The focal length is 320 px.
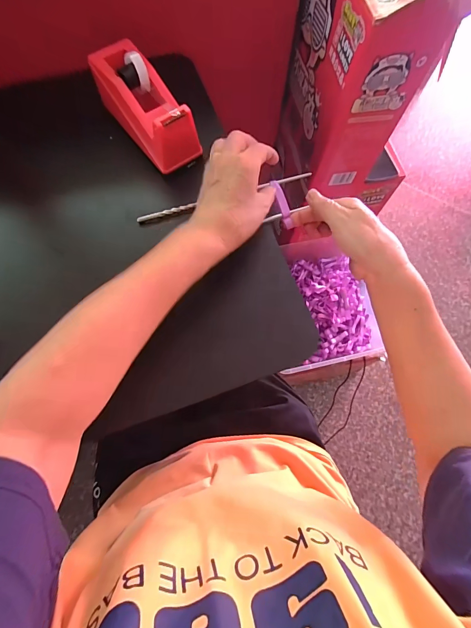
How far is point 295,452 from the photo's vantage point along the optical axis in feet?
1.398

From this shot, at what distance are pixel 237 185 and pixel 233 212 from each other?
0.029 metres

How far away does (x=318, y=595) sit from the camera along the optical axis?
202 millimetres

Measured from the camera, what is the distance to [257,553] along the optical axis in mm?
242

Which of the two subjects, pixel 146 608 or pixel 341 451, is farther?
pixel 341 451

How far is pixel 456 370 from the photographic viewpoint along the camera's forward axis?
1.013 feet

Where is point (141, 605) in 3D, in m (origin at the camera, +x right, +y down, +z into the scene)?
(-0.057, 0.178, 0.197)

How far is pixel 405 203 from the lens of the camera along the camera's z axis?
4.459 ft

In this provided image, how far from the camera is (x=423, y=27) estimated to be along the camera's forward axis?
35.2 cm

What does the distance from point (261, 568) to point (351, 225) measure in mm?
298

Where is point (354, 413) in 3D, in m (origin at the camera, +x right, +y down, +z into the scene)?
(0.394, 0.329, 1.059)

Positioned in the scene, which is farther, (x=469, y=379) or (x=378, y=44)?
(x=378, y=44)

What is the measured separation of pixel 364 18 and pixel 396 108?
0.433 feet

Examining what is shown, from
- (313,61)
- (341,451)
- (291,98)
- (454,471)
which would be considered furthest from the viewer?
(341,451)

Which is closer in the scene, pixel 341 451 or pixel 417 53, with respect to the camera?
pixel 417 53

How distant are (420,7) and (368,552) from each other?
0.526m

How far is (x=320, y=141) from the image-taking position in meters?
0.510

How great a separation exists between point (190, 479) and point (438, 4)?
60.2 centimetres

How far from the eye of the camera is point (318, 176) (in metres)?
0.551

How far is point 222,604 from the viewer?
0.669ft

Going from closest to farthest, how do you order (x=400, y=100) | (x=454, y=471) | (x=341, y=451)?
(x=454, y=471)
(x=400, y=100)
(x=341, y=451)

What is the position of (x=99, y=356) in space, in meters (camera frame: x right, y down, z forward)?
(-0.103, 0.032, 0.243)

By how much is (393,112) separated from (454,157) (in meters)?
1.396
